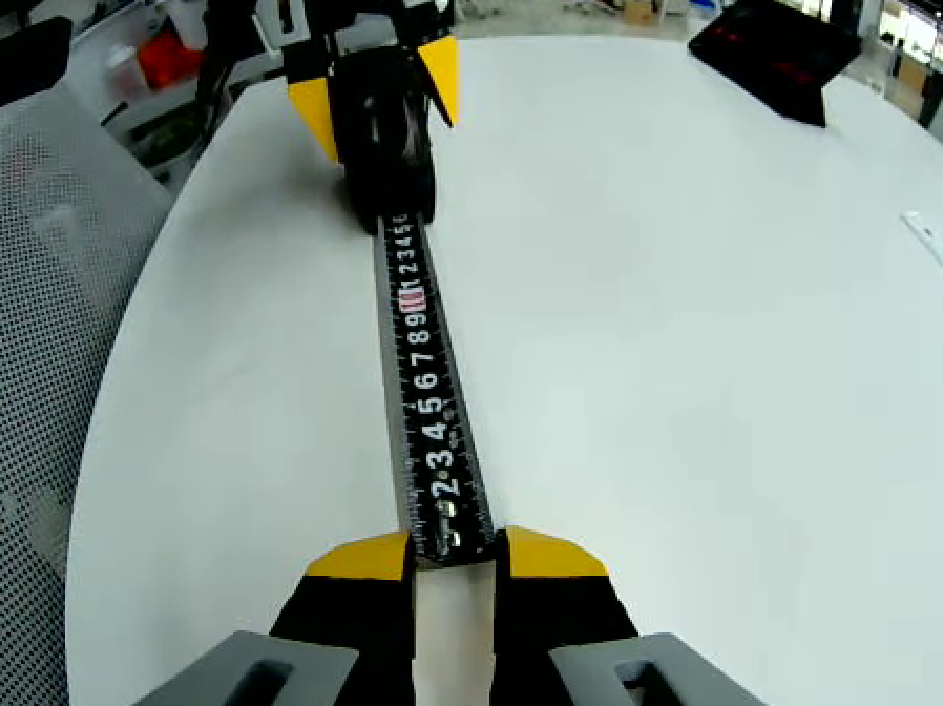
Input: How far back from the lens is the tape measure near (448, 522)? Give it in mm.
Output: 118 mm or so.
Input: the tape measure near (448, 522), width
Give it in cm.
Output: About 2.4 cm, judging by the image.
